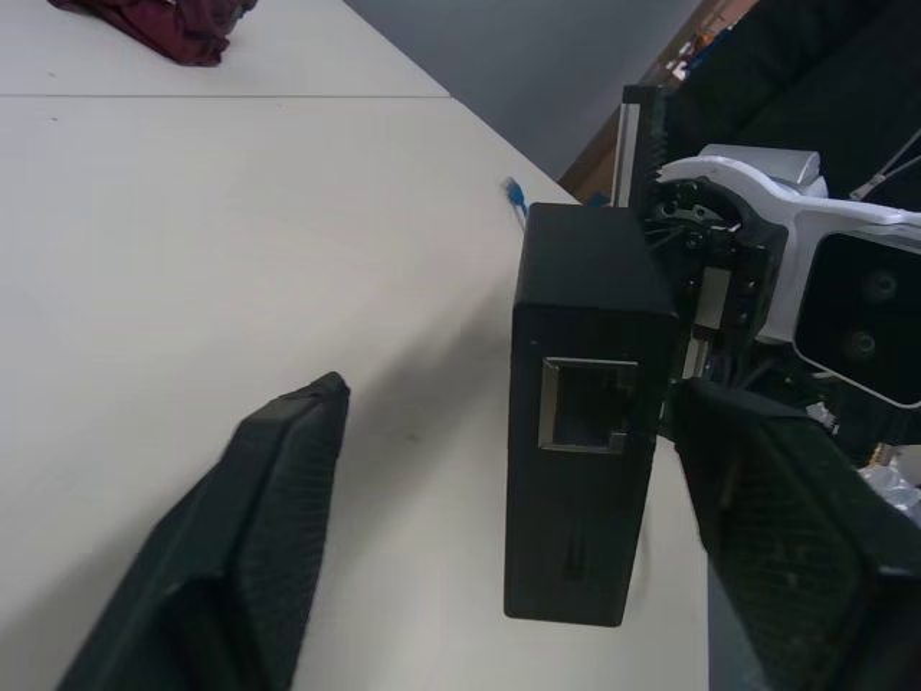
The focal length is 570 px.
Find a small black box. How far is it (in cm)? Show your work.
Position in the image: (596, 323)
Opposite edges: (510, 408), (658, 421)
Apparent size = sqrt((658 - 510)^2 + (421 - 408)^2) = 149 px
Physical size: about 2.2 cm
Distance = focal length * physical size / apparent size = 570 * 2.2 / 149 = 8.4 cm
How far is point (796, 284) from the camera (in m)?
0.155
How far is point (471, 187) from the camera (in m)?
0.466
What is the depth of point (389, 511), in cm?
20.2
